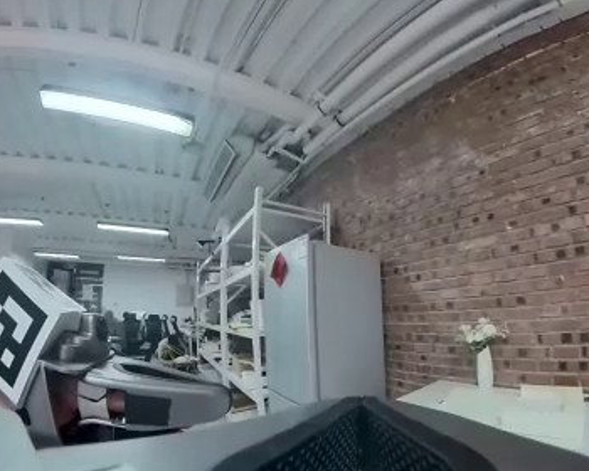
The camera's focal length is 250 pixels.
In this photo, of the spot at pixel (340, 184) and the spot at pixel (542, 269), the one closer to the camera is the spot at pixel (542, 269).
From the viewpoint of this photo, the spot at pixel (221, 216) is 13.5 ft away.
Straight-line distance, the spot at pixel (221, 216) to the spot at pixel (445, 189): 11.4 ft.
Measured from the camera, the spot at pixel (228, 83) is 5.9 ft away.
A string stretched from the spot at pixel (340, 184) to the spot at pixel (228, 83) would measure 3.8 ft.
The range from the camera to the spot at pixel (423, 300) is 4.0 ft.
